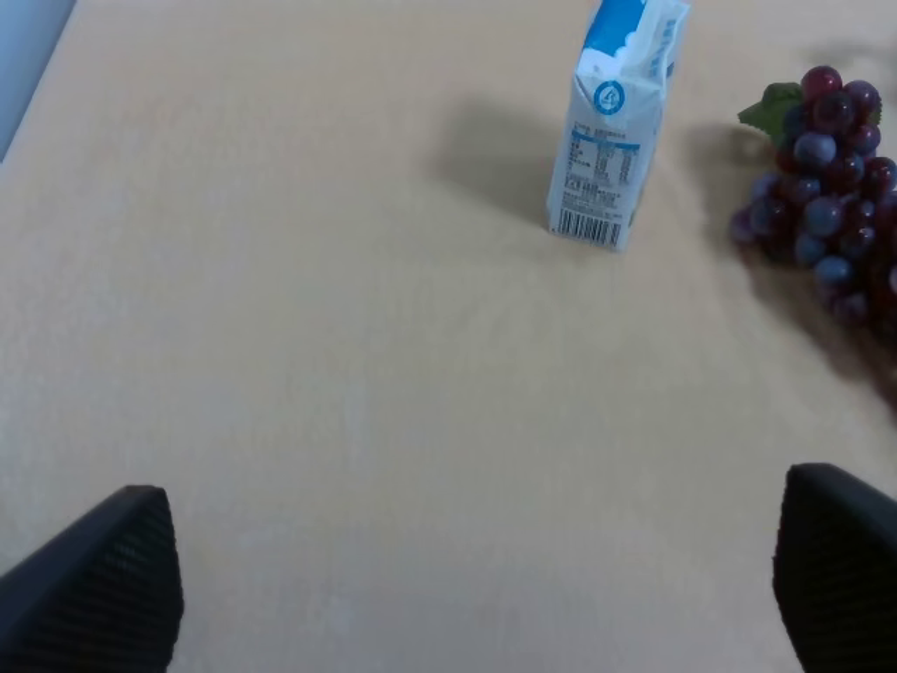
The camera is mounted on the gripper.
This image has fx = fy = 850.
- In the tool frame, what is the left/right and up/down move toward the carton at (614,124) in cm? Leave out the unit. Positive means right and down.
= 7, -1
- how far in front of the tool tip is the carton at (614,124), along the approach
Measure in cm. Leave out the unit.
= 29
